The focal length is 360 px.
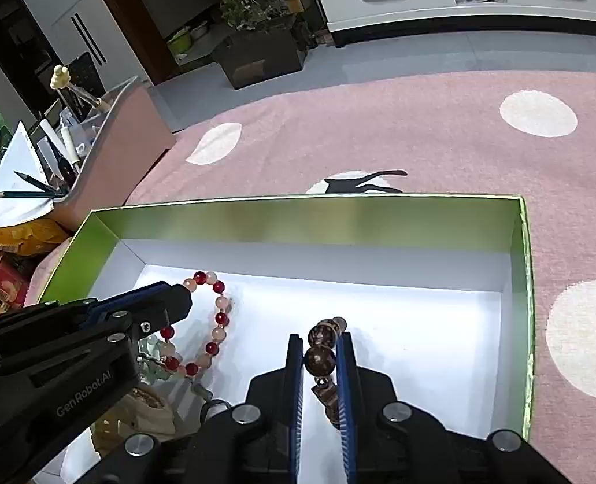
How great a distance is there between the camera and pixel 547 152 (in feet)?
0.701

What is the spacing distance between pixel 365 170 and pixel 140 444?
0.796 ft

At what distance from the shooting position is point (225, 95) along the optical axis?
166.3cm

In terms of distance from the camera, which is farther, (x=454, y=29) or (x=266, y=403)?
(x=454, y=29)

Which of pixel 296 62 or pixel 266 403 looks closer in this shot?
pixel 266 403

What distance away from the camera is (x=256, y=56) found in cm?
149.2

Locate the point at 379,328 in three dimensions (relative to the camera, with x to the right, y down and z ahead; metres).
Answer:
(0.043, 0.046, 0.183)

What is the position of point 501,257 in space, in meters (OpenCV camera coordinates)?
(0.093, 0.006, 0.144)

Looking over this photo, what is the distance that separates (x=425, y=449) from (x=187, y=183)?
0.334 meters

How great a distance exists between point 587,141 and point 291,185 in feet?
0.821

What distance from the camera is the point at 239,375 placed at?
19.5cm

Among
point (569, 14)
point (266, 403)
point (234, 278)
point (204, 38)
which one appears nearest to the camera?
point (266, 403)

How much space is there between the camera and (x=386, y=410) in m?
0.076

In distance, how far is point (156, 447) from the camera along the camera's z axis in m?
0.065

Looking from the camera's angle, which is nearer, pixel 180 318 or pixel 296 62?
pixel 180 318

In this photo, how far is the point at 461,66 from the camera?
114.5 cm

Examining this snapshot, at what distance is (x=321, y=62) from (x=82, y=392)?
5.531 feet

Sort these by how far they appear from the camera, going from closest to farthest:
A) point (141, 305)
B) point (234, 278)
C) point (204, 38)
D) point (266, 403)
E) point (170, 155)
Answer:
point (266, 403)
point (141, 305)
point (234, 278)
point (170, 155)
point (204, 38)

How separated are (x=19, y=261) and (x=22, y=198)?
0.112m

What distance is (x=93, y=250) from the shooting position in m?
0.240

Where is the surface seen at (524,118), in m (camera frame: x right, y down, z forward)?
(0.188, -0.106, 0.243)

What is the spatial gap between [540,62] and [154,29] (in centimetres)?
251.5

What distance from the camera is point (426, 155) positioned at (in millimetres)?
254
